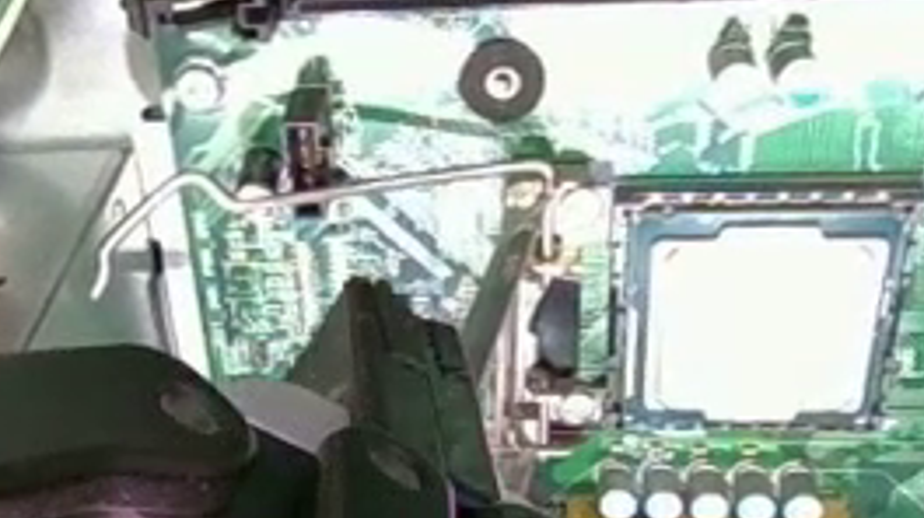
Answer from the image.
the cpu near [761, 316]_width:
3.8 cm
